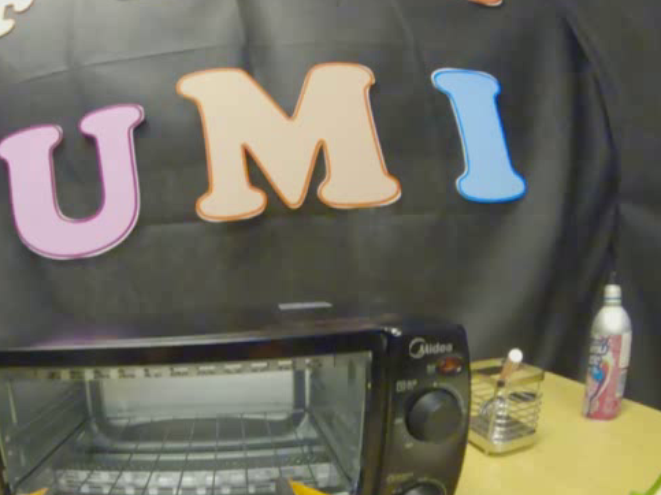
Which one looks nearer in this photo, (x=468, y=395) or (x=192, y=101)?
(x=468, y=395)

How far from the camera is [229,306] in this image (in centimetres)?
72.5

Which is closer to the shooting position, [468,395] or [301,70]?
[468,395]

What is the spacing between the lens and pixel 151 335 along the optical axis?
250 mm

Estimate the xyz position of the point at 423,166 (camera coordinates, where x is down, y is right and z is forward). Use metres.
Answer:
(-0.169, 0.176, 0.796)

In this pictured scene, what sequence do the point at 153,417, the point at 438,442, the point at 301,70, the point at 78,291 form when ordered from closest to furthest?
the point at 438,442
the point at 153,417
the point at 78,291
the point at 301,70

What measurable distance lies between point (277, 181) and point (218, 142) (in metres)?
0.12

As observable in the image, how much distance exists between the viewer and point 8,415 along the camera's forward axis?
223 millimetres

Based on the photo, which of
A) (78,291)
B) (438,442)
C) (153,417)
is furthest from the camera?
(78,291)

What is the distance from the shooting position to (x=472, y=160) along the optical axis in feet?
2.67

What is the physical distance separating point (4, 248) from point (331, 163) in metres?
0.62

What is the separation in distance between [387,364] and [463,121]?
2.322 feet

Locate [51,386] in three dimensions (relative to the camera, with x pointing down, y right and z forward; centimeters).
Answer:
(13.0, -22.6, 29.9)

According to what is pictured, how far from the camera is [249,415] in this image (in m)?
0.44

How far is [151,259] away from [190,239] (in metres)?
0.08

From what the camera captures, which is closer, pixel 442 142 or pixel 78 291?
pixel 78 291

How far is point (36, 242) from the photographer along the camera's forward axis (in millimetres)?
685

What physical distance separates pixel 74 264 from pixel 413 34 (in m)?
0.85

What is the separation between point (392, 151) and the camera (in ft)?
2.58

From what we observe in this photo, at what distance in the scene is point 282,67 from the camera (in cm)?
76.8

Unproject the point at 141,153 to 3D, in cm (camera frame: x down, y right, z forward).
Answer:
(-19.8, -31.4, 72.1)

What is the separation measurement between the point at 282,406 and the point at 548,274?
647mm

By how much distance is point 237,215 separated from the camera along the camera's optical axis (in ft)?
2.40
